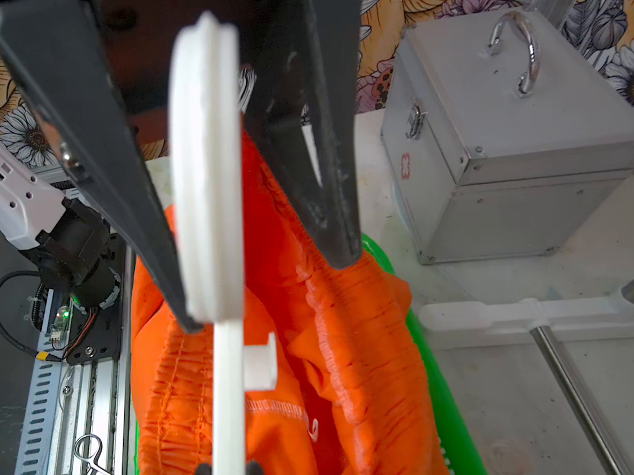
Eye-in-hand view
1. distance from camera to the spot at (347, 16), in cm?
11.1 cm.
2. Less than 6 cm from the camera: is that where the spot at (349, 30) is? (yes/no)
No.
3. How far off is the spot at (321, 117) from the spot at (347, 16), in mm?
27 mm.
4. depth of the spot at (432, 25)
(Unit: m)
0.530 m.
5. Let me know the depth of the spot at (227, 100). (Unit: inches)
2.8 in.
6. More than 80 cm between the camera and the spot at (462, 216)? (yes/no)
No.
